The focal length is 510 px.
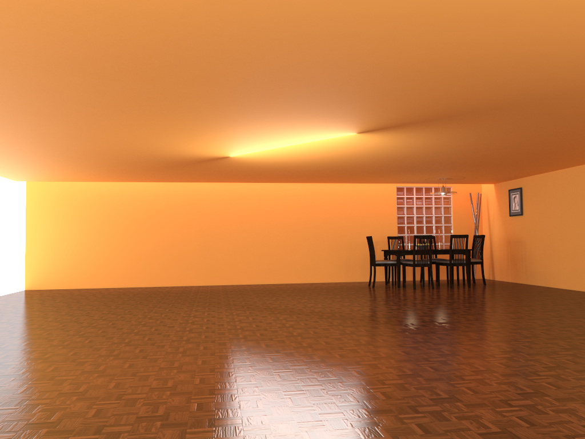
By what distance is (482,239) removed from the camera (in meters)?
8.17

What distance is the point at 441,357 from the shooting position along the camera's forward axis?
3.07 metres

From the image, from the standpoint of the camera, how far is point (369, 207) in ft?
30.0

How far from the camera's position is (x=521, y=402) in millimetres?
2204

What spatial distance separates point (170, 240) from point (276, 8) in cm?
682

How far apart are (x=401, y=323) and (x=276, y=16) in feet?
9.62

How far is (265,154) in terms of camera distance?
573 cm

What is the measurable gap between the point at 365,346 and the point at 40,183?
6902 millimetres

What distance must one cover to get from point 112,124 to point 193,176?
3.30m

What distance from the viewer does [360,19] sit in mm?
2306

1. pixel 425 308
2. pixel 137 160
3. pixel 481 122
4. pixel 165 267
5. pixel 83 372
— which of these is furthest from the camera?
pixel 165 267

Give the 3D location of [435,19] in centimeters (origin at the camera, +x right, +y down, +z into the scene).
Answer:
(65, -91, 231)

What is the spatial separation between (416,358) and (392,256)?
222 inches

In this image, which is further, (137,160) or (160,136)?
(137,160)

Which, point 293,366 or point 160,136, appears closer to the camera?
point 293,366

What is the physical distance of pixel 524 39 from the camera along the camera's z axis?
255 cm

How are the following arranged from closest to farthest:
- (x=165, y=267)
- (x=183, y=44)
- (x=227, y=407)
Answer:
(x=227, y=407) < (x=183, y=44) < (x=165, y=267)

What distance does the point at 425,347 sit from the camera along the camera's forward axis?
3373 millimetres

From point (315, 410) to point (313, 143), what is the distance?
3426 mm

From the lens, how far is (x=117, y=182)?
850cm

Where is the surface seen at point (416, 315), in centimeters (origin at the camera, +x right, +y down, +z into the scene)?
(118, 92, 485)

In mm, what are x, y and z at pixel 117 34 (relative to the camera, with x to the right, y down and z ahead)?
(-836, -888, 2428)
